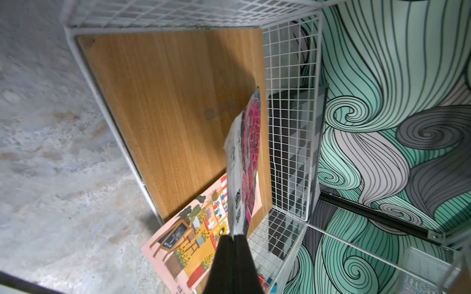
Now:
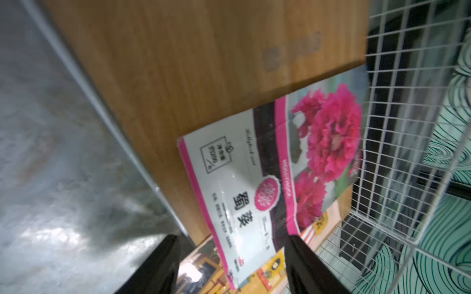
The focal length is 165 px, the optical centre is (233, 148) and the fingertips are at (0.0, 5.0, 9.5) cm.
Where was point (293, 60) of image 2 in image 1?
[222, 113]
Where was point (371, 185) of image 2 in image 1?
[281, 186]
